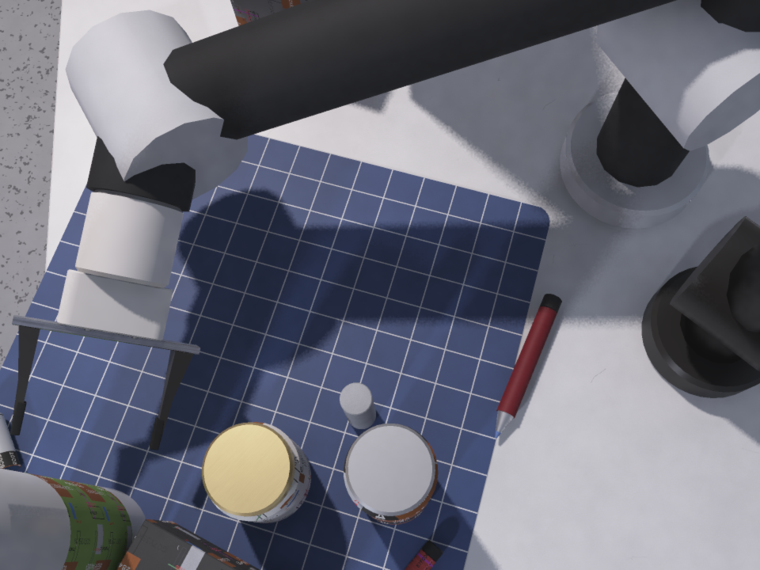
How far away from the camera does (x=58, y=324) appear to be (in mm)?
551

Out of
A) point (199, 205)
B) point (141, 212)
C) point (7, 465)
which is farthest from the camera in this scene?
point (199, 205)

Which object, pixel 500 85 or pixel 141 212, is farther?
pixel 500 85

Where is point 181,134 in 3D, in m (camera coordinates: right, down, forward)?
(-0.139, -0.105, 0.530)

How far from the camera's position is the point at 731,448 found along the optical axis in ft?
2.099

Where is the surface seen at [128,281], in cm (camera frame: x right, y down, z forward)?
(-18.2, -0.3, 54.7)

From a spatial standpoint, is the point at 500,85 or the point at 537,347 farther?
the point at 500,85

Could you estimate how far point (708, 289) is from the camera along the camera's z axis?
1.782ft

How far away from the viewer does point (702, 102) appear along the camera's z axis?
0.510 meters

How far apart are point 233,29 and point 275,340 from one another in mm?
273

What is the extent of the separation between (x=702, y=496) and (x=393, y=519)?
28.6cm

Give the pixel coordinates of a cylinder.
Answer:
[358,405]

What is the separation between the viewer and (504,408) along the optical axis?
0.640 meters

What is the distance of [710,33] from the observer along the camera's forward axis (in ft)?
1.653

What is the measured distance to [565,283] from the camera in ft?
2.270

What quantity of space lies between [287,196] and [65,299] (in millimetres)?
246

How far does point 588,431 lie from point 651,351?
88 mm

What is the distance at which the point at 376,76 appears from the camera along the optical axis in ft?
1.695
